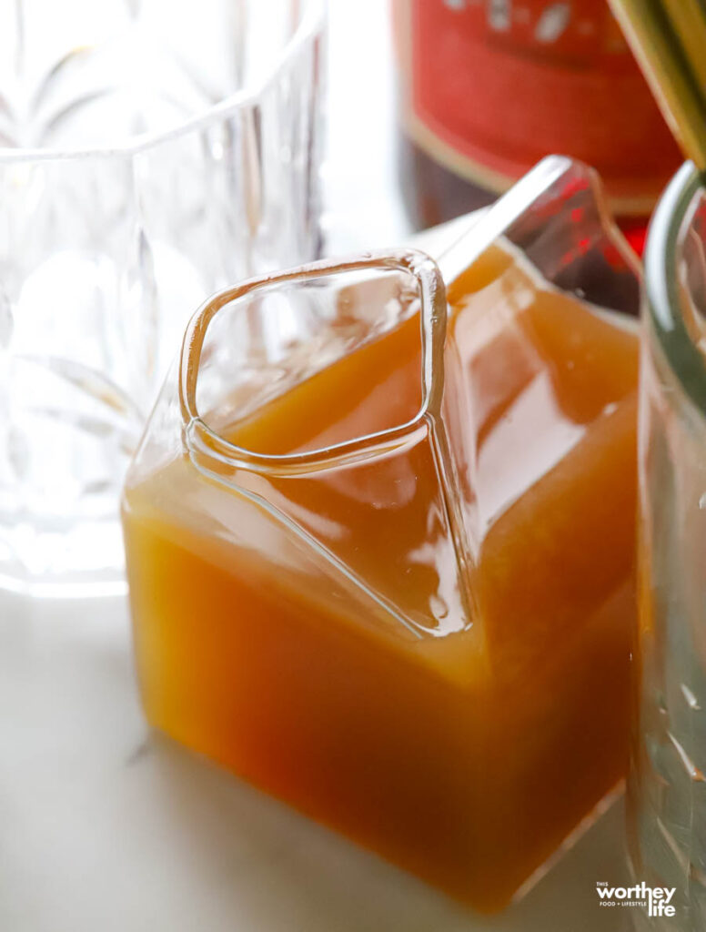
Prompt: What's the glass jar @ (408,539)'s width?
[A] 15.5 cm
[B] 7.6 cm
Response: [B] 7.6 cm

